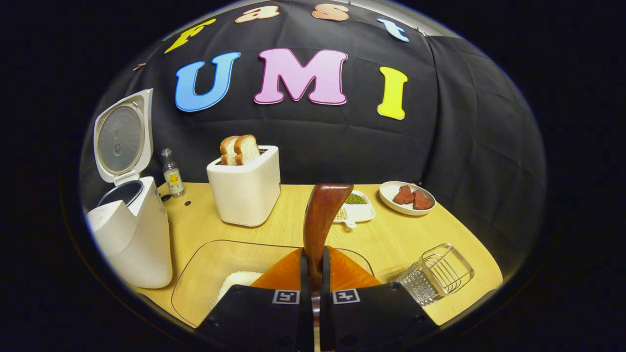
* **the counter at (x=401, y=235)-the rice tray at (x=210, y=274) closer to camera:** The rice tray.
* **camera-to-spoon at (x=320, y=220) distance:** 0.101 m.
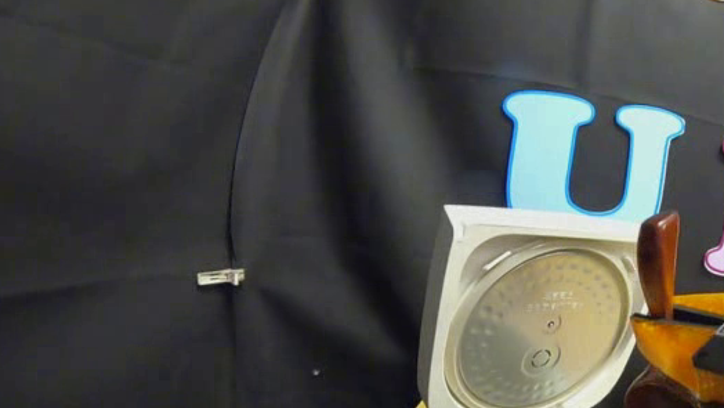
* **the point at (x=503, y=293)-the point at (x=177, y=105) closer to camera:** The point at (x=503, y=293).
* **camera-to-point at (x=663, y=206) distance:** 0.636 m.
